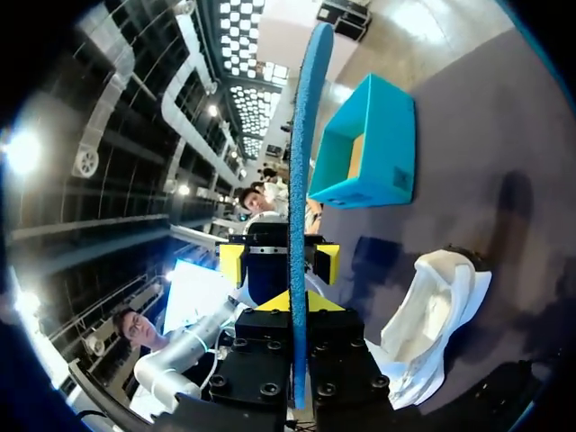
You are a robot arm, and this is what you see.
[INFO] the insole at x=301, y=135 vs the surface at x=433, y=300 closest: the insole at x=301, y=135
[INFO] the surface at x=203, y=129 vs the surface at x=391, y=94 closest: the surface at x=391, y=94
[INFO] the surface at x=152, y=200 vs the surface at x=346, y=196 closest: the surface at x=346, y=196
